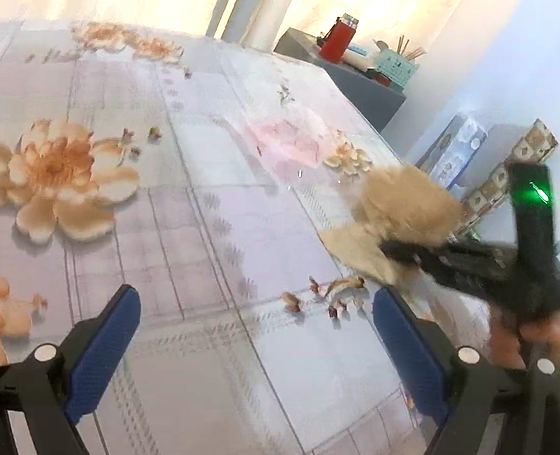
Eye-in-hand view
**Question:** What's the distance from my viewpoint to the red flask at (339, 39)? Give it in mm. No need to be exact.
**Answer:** 896

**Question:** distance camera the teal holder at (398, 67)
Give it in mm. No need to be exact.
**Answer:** 1096

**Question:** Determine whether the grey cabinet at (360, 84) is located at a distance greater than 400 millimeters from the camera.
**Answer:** Yes.

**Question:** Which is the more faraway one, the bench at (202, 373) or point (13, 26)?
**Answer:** point (13, 26)

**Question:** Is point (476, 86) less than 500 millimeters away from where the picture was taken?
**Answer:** No.

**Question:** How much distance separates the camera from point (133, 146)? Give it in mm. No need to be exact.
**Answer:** 219

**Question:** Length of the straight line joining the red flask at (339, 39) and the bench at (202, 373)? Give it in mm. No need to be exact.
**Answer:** 1056

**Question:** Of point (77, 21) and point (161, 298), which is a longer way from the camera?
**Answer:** point (77, 21)

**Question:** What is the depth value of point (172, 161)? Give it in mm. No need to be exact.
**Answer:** 229

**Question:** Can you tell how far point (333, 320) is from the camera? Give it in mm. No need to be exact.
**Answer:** 208

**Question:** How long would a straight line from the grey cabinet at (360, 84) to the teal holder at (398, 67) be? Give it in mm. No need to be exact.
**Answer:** 250

